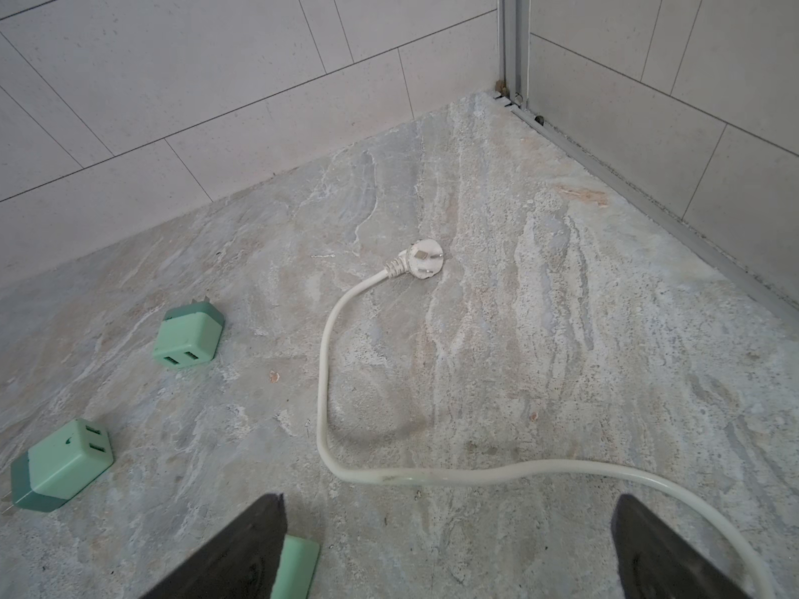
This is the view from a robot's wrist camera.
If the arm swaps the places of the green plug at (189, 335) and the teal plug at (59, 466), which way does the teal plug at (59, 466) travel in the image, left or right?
right
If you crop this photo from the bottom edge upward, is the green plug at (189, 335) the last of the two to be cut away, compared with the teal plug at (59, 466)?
yes
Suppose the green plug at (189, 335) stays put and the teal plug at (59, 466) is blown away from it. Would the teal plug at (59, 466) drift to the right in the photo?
no
